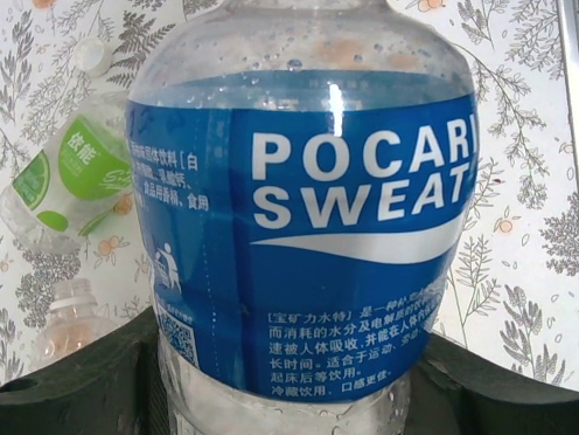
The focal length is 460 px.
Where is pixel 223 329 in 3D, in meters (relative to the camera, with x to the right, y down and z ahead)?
(-0.010, 0.017, 0.068)

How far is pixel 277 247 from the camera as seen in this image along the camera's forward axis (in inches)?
2.38

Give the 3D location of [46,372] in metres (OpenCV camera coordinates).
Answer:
(-0.045, 0.029, 0.082)

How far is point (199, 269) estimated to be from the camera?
0.066 m

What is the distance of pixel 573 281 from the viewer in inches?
11.37

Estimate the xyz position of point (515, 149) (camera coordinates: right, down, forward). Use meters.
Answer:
(0.151, -0.045, 0.311)

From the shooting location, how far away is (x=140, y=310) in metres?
0.354

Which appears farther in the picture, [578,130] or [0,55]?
[0,55]

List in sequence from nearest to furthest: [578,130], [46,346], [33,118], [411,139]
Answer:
1. [411,139]
2. [578,130]
3. [46,346]
4. [33,118]

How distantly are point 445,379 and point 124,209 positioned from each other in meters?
0.339

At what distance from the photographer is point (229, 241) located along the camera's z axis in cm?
6.2

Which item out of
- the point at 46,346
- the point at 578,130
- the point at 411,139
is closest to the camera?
the point at 411,139

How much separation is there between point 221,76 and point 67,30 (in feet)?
1.426

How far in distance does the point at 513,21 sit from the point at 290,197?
1.108 feet

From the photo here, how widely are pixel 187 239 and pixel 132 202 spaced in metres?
0.326

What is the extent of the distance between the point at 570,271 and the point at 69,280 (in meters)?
0.363

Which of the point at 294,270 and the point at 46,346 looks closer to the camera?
the point at 294,270

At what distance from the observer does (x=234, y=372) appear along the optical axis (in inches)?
2.76

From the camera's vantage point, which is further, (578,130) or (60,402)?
(578,130)

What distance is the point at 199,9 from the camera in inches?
15.30

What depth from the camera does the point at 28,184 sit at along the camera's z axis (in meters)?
0.329

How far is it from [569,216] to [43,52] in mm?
451

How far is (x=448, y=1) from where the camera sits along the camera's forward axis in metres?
0.340
